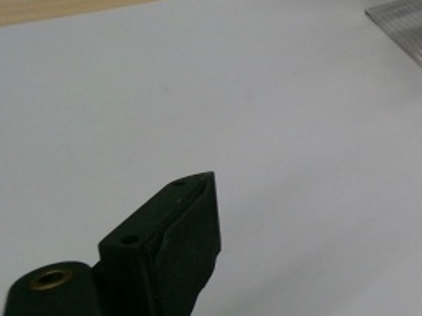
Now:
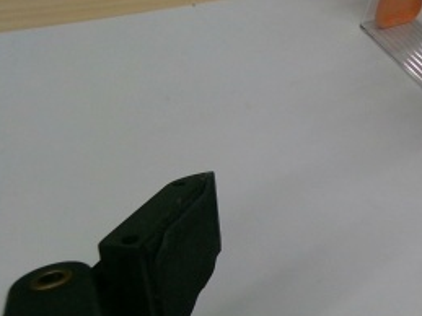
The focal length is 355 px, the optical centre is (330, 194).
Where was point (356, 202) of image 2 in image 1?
[360, 195]
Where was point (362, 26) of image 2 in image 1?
[367, 13]
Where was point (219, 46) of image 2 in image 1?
[221, 38]
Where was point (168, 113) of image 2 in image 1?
[170, 107]
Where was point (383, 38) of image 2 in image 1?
[390, 25]
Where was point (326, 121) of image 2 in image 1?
[331, 112]
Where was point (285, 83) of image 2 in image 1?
[289, 74]
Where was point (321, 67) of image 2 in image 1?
[326, 57]
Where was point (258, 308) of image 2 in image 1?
[261, 303]
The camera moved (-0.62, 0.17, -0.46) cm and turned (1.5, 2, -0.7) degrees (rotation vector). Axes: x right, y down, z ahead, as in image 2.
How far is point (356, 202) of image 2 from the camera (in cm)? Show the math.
Match in image 1: (360, 195)
Lens distortion: small
Corrected for the turn = (360, 195) rotated by (-1.5, -2, 0.7) degrees = (347, 205)
Parallax in x = 347 - 356 = -9 px, too small to triangulate
Estimated depth ≈ 28.3 cm
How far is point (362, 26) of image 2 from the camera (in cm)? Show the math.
Match in image 1: (367, 13)
Lens distortion: small
Corrected for the turn = (367, 13) rotated by (-1.5, -2, 0.7) degrees = (356, 25)
Parallax in x = 356 - 362 = -6 px, too small to triangulate
Estimated depth ≈ 41.6 cm
